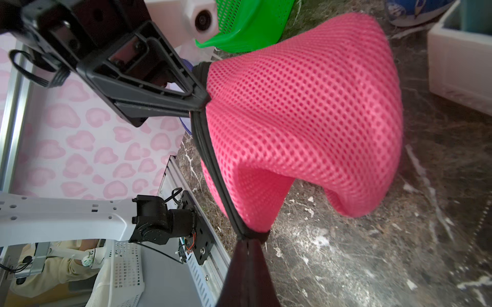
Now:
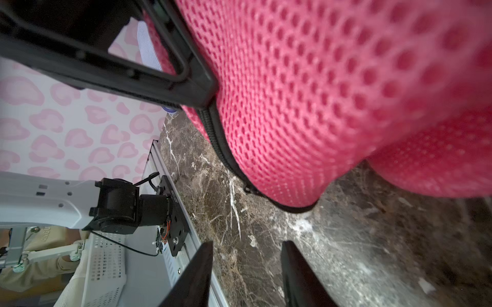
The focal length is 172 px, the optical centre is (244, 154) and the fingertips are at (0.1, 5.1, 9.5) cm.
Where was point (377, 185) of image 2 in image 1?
[377, 213]
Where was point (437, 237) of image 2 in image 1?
[417, 251]
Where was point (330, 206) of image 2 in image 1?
[343, 227]
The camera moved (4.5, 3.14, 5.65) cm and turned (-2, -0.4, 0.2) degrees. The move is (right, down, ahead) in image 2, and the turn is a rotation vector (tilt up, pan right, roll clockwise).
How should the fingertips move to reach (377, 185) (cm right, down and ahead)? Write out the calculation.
Match in image 1: (377, 213)
Lens distortion: small, but non-square pixels can throw off triangulation
Depth by eye: about 13.4 cm
Right of the camera: about 10.4 cm
Down from the camera: about 2.2 cm
Offset = (right, down, depth) - fingertips = (10.4, 2.2, 13.4) - (0.1, 5.1, 9.5) = (10.3, -2.9, 3.9) cm
Between the fingers? no
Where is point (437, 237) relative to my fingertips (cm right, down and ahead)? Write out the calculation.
Match in image 1: (417, 251)
Lens distortion: small, but non-square pixels can throw off triangulation
Depth by eye: about 10.8 cm
Right of the camera: about 12.1 cm
Down from the camera: about 4.9 cm
Offset = (right, down, depth) - fingertips = (12.1, 4.9, 10.8) - (0.1, 5.1, 9.5) = (12.0, -0.2, 1.3) cm
Between the fingers? no
